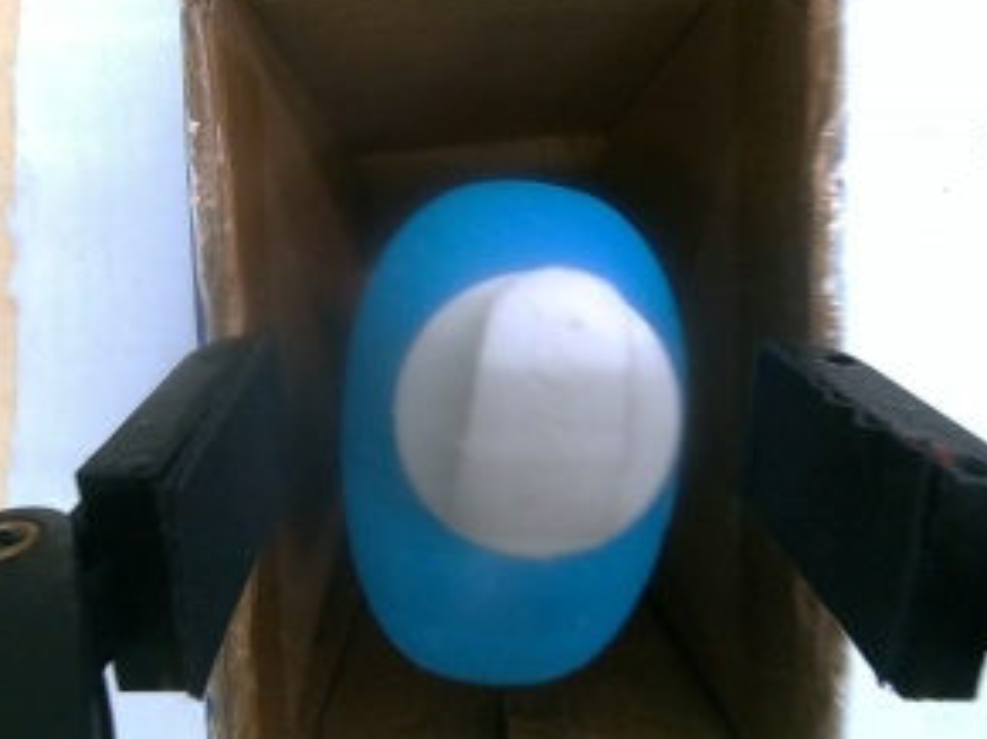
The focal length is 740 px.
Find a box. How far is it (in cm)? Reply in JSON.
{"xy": [598, 59], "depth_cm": 18.0}
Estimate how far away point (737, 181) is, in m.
0.140
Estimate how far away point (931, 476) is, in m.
0.067
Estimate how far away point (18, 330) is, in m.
0.290
